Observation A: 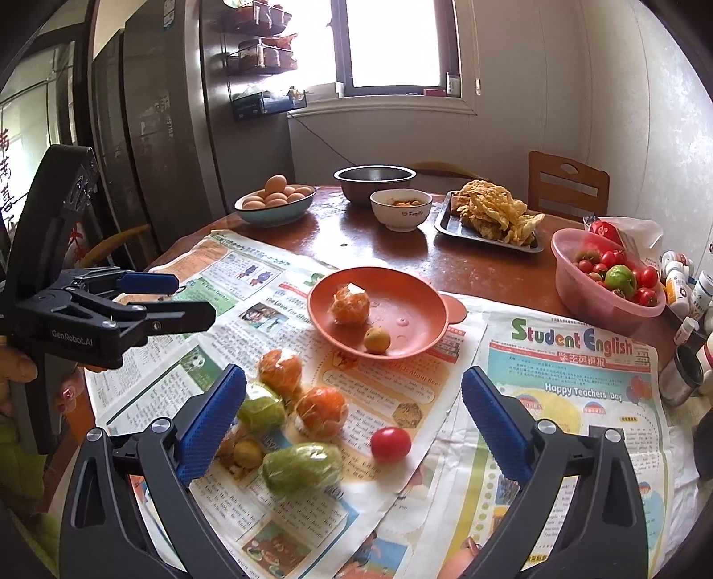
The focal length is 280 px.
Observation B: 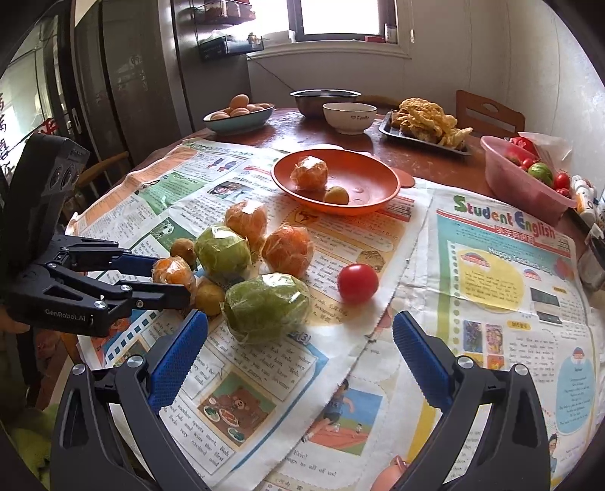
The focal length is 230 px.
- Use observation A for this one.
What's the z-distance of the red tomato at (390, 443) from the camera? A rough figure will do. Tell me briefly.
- Estimated at 169 mm.
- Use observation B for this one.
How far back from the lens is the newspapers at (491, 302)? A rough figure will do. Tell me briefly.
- The camera is 145 mm from the newspapers at (491, 302).
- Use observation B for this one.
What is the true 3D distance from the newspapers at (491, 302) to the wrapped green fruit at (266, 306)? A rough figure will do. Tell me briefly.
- Best guess: 185 mm.
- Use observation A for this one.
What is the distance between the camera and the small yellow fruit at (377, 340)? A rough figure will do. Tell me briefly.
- The camera is 248 mm from the small yellow fruit at (377, 340).
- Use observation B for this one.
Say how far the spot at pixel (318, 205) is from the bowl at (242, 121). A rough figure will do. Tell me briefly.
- The distance is about 376 mm.
